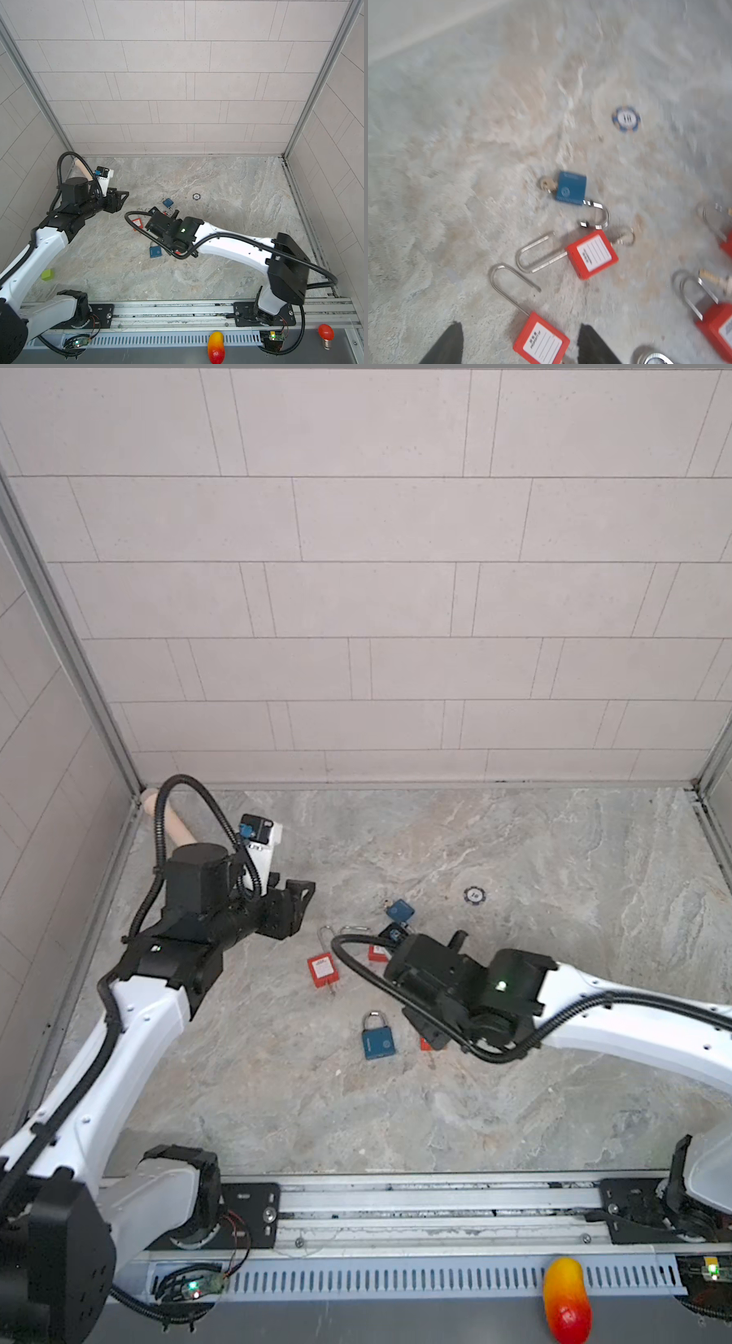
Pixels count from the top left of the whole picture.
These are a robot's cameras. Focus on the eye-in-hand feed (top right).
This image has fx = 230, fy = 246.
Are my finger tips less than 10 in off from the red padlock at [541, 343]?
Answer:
yes
